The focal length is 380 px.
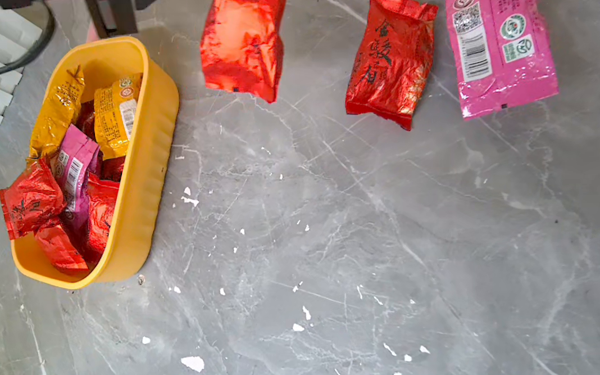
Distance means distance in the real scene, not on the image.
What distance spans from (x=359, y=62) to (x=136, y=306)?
1.014ft

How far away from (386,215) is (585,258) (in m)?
0.12

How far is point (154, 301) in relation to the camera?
1.215 ft

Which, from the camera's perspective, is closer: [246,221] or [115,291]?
[246,221]

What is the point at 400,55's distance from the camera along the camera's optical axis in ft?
1.00

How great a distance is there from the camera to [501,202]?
28.5cm

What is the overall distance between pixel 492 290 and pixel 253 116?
244 mm

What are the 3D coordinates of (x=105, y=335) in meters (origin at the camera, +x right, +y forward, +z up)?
(-0.214, 0.383, -0.152)

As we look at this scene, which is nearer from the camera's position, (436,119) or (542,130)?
(542,130)

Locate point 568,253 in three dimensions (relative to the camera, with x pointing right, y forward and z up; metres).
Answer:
(0.169, 0.264, -0.041)

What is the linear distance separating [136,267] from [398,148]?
0.894ft

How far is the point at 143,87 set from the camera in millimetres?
352

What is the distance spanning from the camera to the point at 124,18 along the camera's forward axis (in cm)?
23.4

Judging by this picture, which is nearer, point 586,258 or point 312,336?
point 586,258

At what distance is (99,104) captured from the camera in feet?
1.27

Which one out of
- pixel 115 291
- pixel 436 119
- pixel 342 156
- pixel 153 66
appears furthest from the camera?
pixel 115 291

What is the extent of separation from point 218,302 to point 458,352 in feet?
0.65

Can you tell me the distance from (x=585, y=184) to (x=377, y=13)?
18.1 cm

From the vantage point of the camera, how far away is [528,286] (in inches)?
10.51

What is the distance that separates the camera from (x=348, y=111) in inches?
12.19

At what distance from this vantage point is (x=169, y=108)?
39.3 cm

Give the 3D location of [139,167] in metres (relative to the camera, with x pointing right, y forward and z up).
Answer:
(-0.157, 0.353, 0.018)

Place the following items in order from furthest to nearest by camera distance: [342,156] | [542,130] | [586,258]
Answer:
[342,156] → [542,130] → [586,258]
